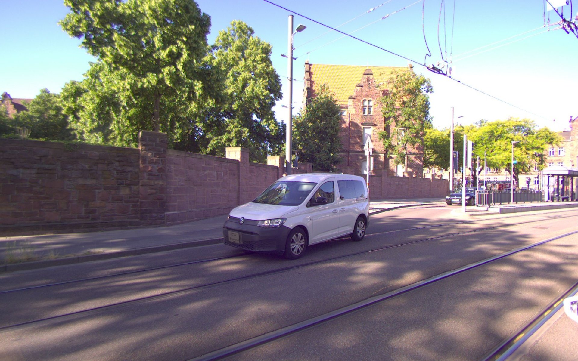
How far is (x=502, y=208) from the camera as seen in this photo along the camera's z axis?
17.3 meters

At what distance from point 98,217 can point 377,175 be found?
23181mm

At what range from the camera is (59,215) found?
780 centimetres

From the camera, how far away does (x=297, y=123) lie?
88.4ft

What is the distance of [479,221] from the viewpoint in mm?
12160

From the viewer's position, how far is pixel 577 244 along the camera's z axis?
769cm

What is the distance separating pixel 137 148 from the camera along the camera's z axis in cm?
873

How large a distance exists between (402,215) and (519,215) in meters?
6.67

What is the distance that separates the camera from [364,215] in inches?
338

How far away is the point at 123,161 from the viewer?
855 cm

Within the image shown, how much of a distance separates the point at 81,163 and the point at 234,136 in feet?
80.3

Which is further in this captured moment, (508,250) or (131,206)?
(131,206)

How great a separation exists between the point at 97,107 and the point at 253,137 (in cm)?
1958

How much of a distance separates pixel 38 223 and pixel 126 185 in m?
2.17

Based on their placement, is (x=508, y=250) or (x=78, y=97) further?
(x=78, y=97)

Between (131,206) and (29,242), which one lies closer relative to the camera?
(29,242)

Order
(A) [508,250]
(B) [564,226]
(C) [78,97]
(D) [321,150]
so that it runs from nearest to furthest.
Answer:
(A) [508,250]
(B) [564,226]
(C) [78,97]
(D) [321,150]

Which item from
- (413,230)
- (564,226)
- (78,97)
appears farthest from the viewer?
(78,97)

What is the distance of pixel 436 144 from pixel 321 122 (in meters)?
43.2

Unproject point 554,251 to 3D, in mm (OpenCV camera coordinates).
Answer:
(6082, 1537, 6858)

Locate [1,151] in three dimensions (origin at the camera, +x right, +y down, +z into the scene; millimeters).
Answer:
(-6990, -729, 7147)

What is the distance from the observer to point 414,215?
44.7 ft

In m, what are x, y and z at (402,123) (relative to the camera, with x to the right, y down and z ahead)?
(13.98, -7.24, 37.44)
